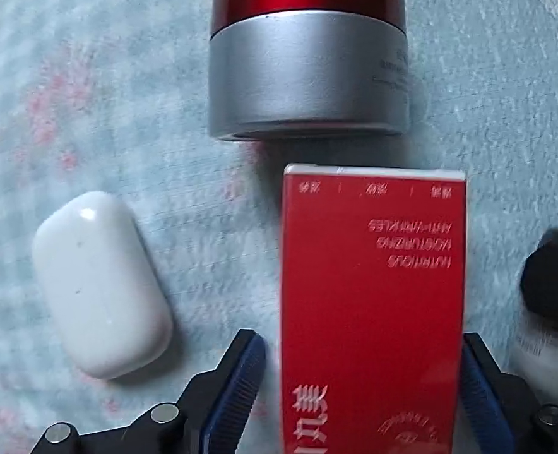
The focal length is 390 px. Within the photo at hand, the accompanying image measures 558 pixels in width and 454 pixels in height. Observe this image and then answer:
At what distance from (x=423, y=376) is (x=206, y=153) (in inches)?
3.54

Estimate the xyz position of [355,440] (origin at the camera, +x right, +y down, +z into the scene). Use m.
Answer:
(0.015, 0.048, 0.078)

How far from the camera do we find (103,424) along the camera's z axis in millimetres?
127

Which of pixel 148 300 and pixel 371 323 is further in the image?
pixel 148 300

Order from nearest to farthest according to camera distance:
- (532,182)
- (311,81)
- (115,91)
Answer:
(311,81) < (532,182) < (115,91)

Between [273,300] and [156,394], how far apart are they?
5.6 cm

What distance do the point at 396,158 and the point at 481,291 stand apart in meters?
0.049

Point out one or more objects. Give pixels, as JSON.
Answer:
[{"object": "bedspread", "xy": [43, 43]}]

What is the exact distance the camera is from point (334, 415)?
7.9cm

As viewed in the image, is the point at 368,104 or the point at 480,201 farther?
the point at 480,201

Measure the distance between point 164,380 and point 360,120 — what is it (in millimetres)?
103

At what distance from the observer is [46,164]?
13.2 centimetres

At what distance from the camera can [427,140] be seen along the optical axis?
0.363ft

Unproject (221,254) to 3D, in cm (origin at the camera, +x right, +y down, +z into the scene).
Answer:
(-1.8, 0.8, 12.0)

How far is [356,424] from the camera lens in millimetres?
78

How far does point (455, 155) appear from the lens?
0.109 meters

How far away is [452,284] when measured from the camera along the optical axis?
0.077 metres

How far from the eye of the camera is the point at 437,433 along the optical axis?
75 millimetres
